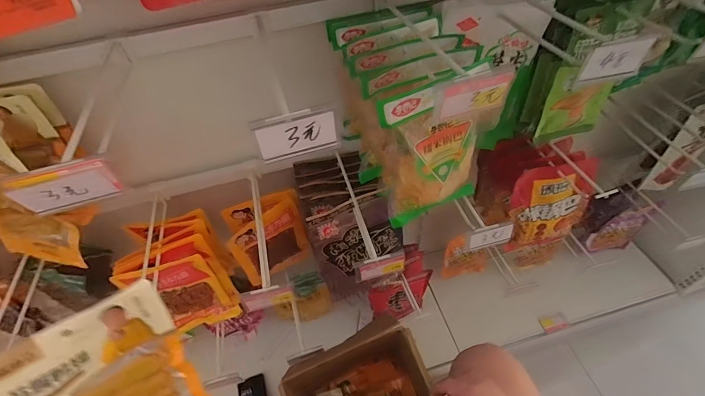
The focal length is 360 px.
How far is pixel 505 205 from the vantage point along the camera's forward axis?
2.679ft

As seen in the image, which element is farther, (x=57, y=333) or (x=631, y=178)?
(x=631, y=178)

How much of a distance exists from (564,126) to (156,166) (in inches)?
30.78

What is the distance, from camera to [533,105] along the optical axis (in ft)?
2.156

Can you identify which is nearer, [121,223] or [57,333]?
[57,333]

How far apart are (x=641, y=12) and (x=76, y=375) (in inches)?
34.35

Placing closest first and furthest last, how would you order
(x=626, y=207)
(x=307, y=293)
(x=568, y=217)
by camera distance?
1. (x=568, y=217)
2. (x=307, y=293)
3. (x=626, y=207)

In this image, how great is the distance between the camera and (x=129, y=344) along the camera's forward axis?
376mm

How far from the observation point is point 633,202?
1.126 metres

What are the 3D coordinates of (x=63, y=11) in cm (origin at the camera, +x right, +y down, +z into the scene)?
(-25.1, -16.2, 31.5)

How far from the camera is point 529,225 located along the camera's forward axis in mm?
788

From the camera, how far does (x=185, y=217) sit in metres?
0.701

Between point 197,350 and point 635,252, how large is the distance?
59.37 inches

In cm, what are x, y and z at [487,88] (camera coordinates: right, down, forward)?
(13.0, -10.6, 35.0)

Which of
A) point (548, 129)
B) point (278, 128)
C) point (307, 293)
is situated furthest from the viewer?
point (307, 293)

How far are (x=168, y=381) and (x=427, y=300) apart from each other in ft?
2.930

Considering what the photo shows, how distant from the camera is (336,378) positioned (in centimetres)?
96.3

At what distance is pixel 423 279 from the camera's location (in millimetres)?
971

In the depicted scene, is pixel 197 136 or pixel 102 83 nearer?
pixel 102 83

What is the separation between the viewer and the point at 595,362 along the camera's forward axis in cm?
121.9

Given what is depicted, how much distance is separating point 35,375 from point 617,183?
1.472 m

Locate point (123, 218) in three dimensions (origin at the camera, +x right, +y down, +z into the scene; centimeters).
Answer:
(-44.9, 4.0, 71.0)

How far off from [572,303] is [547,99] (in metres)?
0.958
